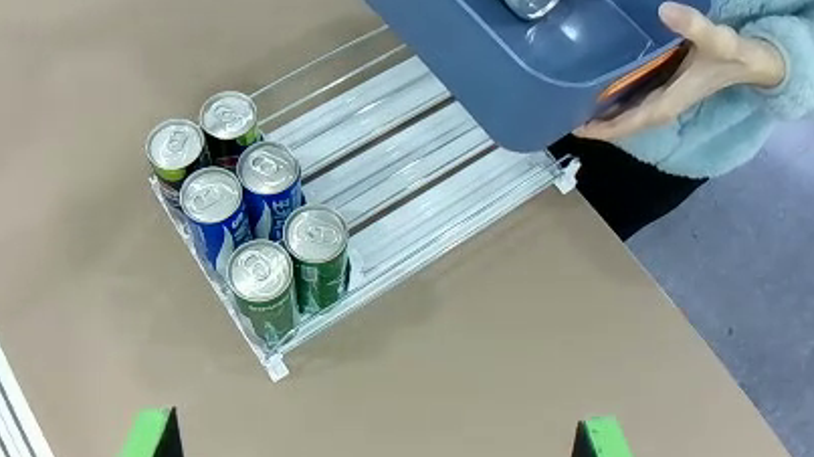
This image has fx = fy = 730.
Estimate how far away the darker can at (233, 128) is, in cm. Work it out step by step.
Actual span ≈ 4.7 cm
Endpoints: (206, 137), (256, 122)
Span in the image = √((256 − 206)² + (137 − 122)²) = 52 px
Distance = focal length × actual span / span in the image = 730 × 4.7 / 52 = 66.0 cm
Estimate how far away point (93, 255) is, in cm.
70.9
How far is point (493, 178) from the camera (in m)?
0.76
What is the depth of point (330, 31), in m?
0.84
